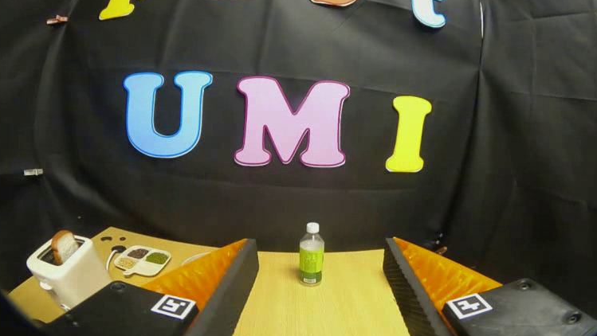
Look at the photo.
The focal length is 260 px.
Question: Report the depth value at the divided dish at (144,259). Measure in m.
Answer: Around 0.629m

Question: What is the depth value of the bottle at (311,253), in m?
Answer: Around 0.572m

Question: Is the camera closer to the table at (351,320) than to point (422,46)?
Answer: Yes

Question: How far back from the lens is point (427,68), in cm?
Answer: Around 75.7cm

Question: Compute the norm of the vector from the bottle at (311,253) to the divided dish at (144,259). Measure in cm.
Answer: Around 49.3cm

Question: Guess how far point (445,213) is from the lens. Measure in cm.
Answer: Around 88.3cm

